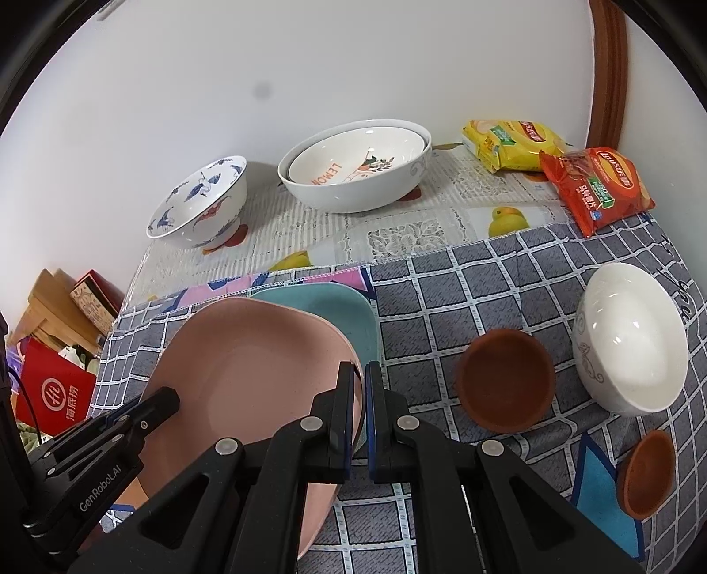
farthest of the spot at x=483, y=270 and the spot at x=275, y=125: the spot at x=275, y=125
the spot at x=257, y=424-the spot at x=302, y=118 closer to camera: the spot at x=257, y=424
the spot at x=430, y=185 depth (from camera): 32.7 cm
